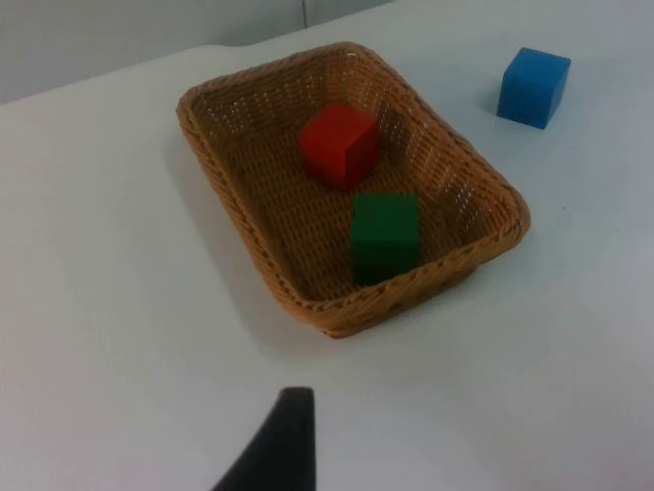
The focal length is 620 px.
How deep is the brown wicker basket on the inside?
56 millimetres
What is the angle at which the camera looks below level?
49 deg
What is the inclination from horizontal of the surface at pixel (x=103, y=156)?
0 deg
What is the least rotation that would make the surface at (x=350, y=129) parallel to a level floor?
1 deg
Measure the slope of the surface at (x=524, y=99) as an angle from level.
89 deg
